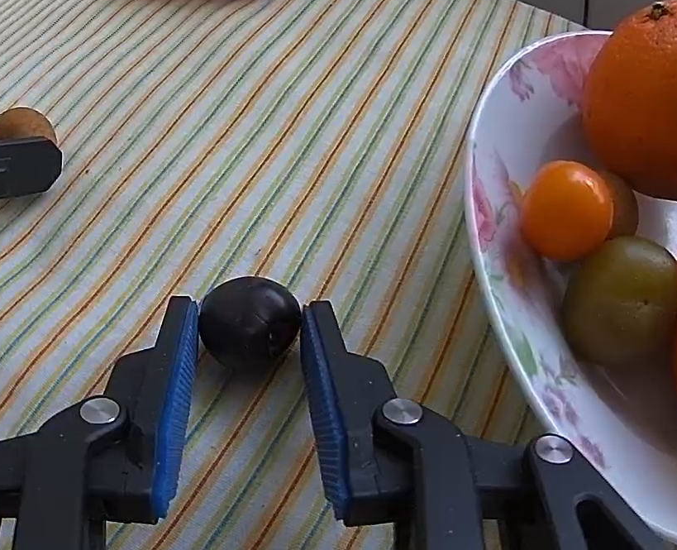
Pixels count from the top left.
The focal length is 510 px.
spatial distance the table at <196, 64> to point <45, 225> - 8.8 cm
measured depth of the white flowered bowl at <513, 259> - 12.0 cm
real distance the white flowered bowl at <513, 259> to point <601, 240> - 2.3 cm
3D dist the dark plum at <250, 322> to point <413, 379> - 4.6 cm
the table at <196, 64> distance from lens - 18.3 cm
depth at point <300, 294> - 14.0 cm
